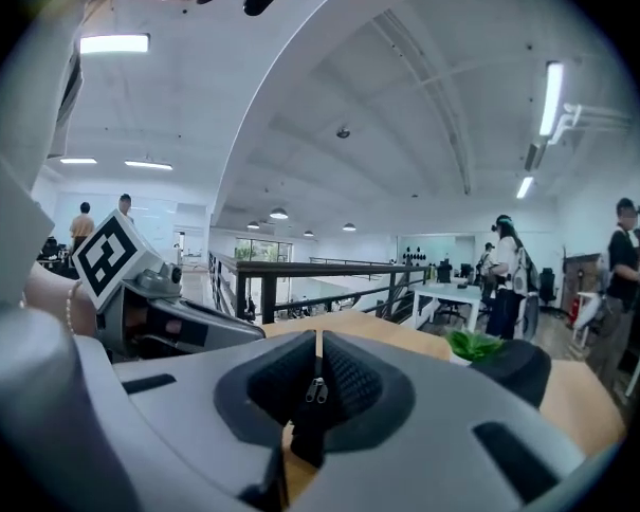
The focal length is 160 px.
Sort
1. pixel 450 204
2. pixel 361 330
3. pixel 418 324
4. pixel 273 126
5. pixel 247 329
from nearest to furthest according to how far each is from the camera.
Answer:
pixel 247 329 < pixel 361 330 < pixel 418 324 < pixel 273 126 < pixel 450 204

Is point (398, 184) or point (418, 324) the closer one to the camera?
point (418, 324)

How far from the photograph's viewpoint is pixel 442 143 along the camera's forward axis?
8.177 ft

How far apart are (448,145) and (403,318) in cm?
365.7

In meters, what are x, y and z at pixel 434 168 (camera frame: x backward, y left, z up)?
(-3.481, -3.095, 2.347)

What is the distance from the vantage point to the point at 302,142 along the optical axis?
3219 millimetres

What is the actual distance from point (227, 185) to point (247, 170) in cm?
237.8

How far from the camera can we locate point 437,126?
2.099 m

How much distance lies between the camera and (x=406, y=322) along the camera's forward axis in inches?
81.62

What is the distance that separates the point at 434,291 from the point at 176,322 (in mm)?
2236

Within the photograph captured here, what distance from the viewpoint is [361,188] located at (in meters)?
5.403

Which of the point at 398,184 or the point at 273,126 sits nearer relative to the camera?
the point at 273,126

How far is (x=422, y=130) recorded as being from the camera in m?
2.332

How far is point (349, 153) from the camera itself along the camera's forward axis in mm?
3555

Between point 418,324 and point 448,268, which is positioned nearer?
point 418,324

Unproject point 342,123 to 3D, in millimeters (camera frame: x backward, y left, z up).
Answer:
(-2575, -448, 2588)

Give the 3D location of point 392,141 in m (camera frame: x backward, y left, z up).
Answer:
(-2.863, -1.596, 2.485)

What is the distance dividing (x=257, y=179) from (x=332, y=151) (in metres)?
2.635

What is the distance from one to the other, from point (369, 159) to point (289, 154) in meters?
2.082

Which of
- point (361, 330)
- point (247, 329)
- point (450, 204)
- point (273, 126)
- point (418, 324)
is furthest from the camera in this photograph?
point (450, 204)

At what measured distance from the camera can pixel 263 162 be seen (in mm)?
3984

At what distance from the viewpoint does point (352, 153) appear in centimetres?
352.9

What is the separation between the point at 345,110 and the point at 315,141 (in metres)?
1.091
